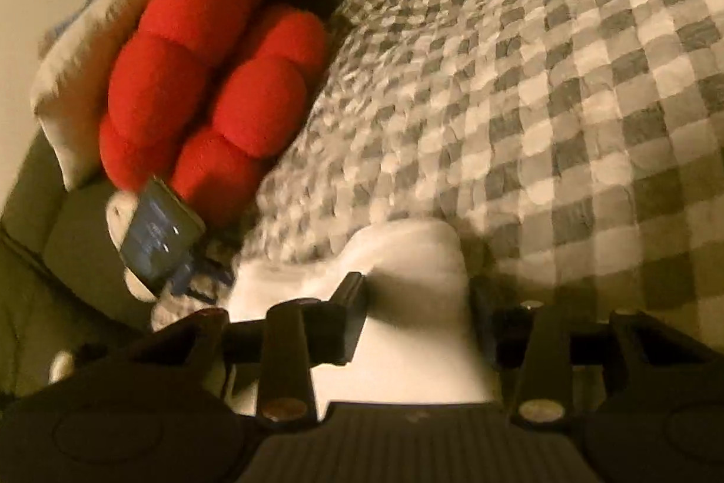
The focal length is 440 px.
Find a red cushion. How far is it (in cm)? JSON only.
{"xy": [258, 112], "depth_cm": 44.4}
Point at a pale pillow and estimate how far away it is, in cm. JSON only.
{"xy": [69, 88], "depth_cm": 38.3}
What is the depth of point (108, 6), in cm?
41.7
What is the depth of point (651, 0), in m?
0.171
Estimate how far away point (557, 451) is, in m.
0.046
